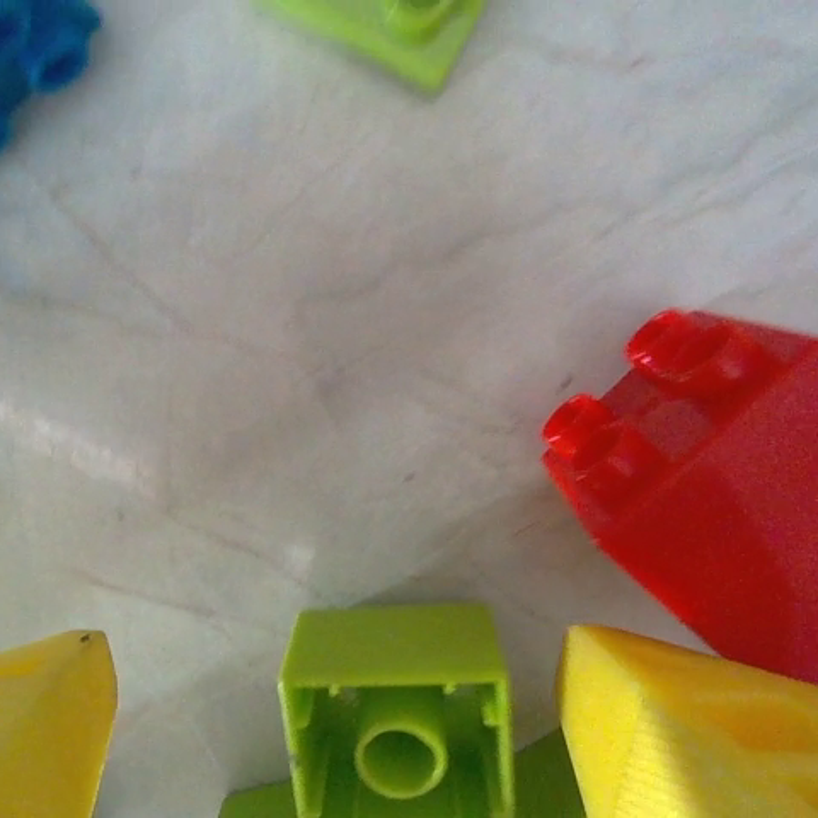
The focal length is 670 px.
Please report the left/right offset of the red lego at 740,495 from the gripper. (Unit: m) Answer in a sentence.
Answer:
To line the gripper up with the red lego at 740,495, it needs to move 0.04 m to the right.
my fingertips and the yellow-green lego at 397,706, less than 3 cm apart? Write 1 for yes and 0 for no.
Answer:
1
